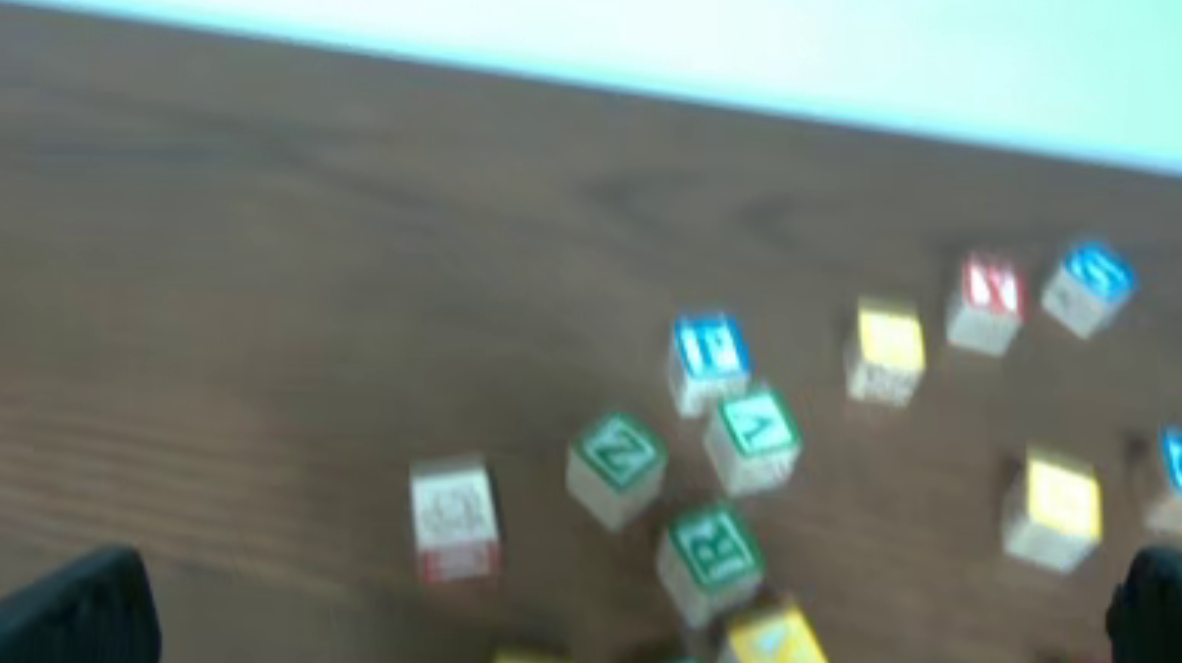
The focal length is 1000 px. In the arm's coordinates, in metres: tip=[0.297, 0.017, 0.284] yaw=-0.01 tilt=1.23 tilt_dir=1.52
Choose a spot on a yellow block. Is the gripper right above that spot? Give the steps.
Yellow block: pixel (774, 640)
Spot straight below the gripper: below the image
Gap right in the image: about 0.089 m
Gap up in the image: about 0.110 m
Image right, in the arm's axes = (cos(yaw), sin(yaw)) = (cos(-0.01), sin(-0.01)) = (1.000, -0.010)
Image up, in the arm's axes = (-sin(yaw), cos(yaw)) = (0.010, 1.000)
Move = gap right * image right + gap up * image up = 0.089 * (1.000, -0.010) + 0.110 * (0.010, 1.000) = (0.090, 0.109) m
New position = tip + move = (0.297, 0.017) + (0.090, 0.109) = (0.387, 0.126) m
Length of the move = sqrt(0.090^2 + 0.109^2) = 0.141 m
Lined up (within 0.02 m)? 0.141 >= 0.02, so no
